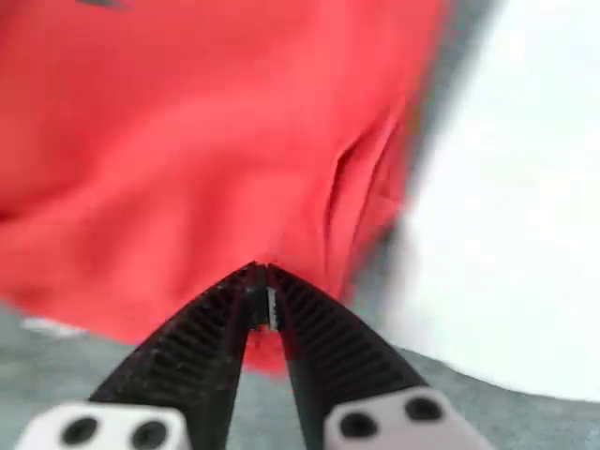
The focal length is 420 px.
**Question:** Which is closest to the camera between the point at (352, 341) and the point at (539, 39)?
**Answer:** point at (352, 341)

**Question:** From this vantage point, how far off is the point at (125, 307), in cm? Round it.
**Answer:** 14

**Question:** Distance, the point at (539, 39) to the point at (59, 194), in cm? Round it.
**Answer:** 17

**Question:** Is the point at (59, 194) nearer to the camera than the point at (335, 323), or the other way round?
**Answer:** point at (335, 323)

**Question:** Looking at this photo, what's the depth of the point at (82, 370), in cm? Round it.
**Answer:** 16

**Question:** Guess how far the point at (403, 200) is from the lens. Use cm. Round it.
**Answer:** 15

